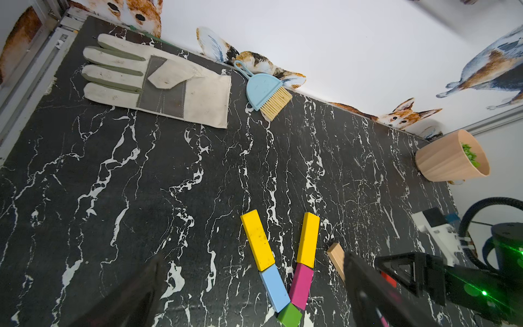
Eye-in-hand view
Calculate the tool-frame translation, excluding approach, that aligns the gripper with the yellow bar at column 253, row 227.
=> Left 0.4 cm and down 15.3 cm.
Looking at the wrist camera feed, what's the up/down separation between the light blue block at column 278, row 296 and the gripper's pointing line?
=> Down 22.8 cm.
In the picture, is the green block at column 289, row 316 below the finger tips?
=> Yes.
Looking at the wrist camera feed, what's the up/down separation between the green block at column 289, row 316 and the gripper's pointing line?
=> Down 24.9 cm.
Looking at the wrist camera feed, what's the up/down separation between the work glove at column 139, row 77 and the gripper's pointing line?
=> Up 6.2 cm.
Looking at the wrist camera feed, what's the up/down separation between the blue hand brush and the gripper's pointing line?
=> Up 1.4 cm.
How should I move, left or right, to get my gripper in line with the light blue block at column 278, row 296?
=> Right.
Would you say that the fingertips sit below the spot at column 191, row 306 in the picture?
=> No.
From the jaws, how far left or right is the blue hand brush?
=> Right 3.4 cm.
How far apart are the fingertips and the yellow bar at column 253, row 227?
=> 22.8 cm.
